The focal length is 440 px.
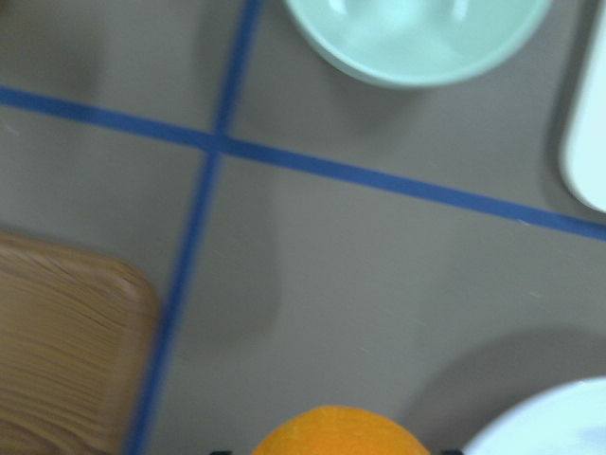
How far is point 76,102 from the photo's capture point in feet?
0.79

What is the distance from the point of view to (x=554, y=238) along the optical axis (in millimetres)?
272

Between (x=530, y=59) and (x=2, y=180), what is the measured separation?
312 mm

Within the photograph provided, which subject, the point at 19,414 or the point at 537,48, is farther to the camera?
the point at 537,48

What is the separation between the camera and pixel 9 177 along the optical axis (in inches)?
9.43

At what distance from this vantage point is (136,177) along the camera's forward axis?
246 millimetres

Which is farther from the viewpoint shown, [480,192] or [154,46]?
[480,192]

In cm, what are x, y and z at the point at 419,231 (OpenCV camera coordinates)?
(7.0, 0.1, 26.4)

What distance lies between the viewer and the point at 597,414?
0.24m

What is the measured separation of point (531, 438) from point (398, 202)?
149mm

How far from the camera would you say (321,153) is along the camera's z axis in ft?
0.84

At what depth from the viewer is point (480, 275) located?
10.55 inches

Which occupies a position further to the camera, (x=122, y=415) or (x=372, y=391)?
(x=372, y=391)

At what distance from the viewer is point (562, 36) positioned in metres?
0.26

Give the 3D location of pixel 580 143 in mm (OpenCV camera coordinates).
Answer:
(168, -52, 265)

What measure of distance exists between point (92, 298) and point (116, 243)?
0.108ft

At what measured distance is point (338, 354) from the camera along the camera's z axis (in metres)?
0.26

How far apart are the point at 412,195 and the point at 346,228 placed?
45mm

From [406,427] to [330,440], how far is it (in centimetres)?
15.2

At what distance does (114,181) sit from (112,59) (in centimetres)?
6.8

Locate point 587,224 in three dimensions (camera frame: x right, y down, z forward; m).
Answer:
(0.177, -0.003, 0.273)
